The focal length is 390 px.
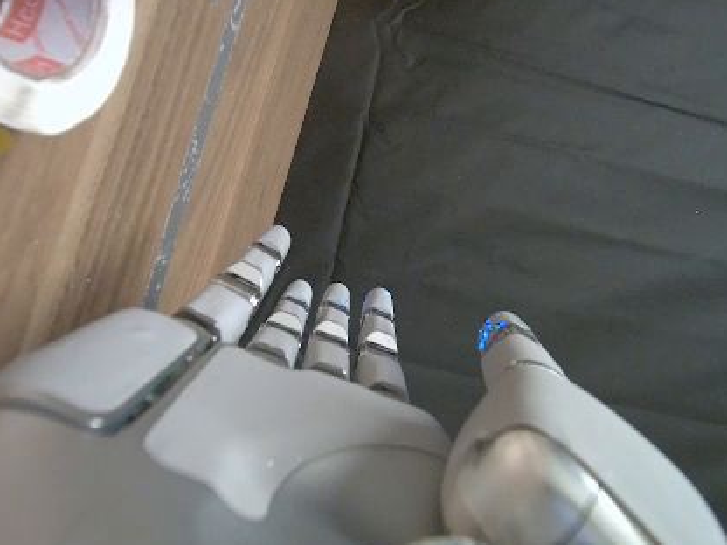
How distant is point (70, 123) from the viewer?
103mm

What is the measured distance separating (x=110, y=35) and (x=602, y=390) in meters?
0.602

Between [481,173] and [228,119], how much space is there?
344 mm

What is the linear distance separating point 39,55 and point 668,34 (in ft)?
2.276

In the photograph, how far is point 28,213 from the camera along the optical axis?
131 mm

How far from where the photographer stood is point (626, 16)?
53.0 centimetres

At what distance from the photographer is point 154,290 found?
0.235m

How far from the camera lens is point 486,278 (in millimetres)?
511

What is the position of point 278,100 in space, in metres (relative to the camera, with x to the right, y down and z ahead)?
(-0.084, -0.156, 0.382)

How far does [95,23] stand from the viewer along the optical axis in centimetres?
10.6

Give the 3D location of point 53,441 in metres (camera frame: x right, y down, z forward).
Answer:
(-0.041, 0.021, 0.050)

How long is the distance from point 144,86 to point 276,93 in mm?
213

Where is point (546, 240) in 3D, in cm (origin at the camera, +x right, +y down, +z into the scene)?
(23.8, -3.8, 51.7)

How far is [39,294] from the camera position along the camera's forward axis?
0.477 ft

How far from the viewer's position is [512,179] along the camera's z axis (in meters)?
0.514

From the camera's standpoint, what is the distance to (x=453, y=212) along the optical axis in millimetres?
509

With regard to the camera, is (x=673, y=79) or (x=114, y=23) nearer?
(x=114, y=23)

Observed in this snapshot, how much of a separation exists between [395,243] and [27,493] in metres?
0.470

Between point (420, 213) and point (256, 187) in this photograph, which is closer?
point (256, 187)

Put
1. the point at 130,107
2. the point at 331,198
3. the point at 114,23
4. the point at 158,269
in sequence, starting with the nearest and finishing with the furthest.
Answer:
1. the point at 114,23
2. the point at 130,107
3. the point at 158,269
4. the point at 331,198

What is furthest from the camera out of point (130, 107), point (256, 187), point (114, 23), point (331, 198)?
point (331, 198)

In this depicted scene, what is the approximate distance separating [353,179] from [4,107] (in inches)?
16.95

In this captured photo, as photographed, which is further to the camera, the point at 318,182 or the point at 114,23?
the point at 318,182
